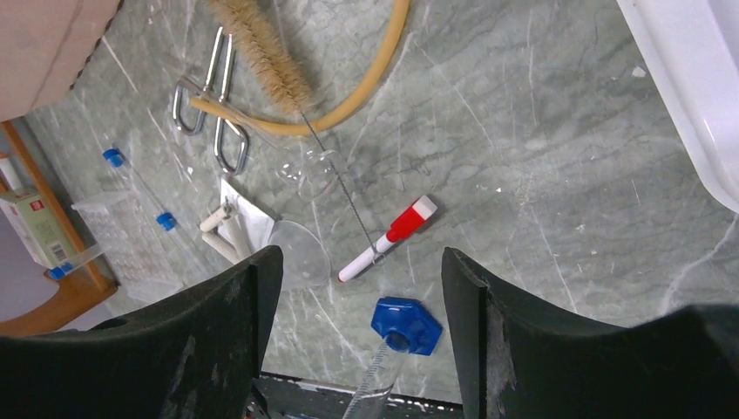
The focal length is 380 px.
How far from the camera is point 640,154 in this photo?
0.16 metres

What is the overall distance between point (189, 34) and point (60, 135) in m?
0.31

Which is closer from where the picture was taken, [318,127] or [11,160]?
[318,127]

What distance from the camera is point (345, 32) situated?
0.663 ft

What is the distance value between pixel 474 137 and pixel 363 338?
21.0 cm

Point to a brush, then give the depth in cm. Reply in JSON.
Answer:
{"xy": [262, 52], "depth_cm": 21.2}

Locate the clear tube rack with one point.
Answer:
(122, 236)

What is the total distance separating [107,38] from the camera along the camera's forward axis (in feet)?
1.01

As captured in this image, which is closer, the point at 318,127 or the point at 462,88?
the point at 462,88

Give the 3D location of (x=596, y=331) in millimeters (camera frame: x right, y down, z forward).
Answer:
(37, 21, 63)

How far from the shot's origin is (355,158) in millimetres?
239

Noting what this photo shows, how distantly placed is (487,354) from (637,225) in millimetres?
132

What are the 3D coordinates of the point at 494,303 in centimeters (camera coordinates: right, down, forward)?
(2.7, 2.2, 8.6)

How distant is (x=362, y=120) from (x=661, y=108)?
0.14m

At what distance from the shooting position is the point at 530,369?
63mm

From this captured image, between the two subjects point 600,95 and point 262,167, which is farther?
point 262,167

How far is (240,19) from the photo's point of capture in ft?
0.69

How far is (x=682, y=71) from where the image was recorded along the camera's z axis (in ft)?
0.42

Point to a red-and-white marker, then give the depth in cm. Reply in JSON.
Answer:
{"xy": [388, 240], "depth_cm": 24.5}

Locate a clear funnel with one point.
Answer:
[297, 249]

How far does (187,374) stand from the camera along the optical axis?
76mm
